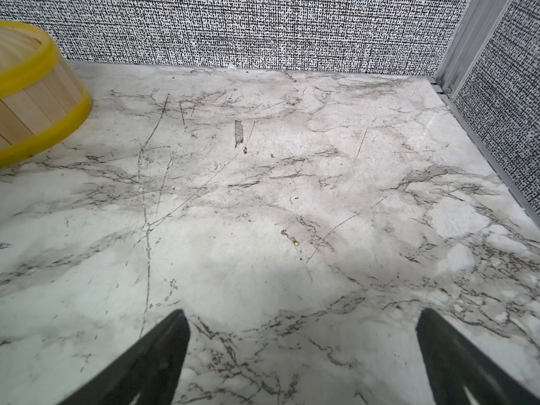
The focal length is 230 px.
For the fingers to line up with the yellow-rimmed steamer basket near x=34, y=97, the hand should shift 25.6 cm left.
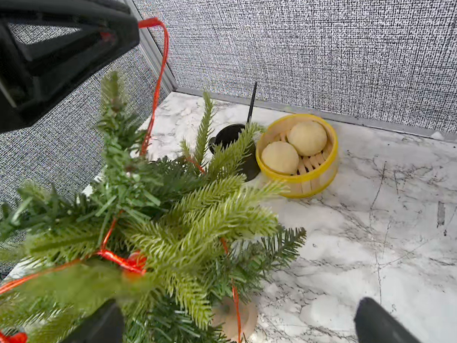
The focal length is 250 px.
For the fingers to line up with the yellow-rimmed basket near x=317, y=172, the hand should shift 13.9 cm right.
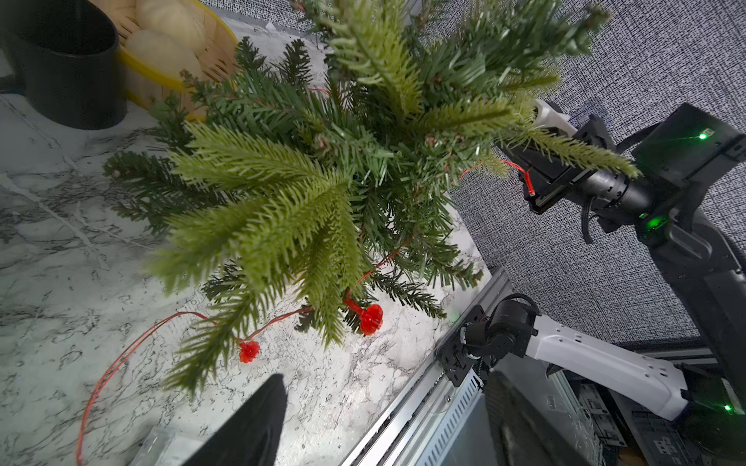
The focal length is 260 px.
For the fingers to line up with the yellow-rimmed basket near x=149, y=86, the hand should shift 28.1 cm left.
